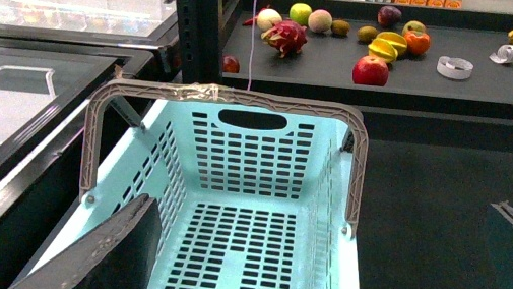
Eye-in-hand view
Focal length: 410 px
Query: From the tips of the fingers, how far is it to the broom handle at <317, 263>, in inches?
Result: This image doesn't seem to have a broom handle in it.
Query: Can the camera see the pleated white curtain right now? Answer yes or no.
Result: no
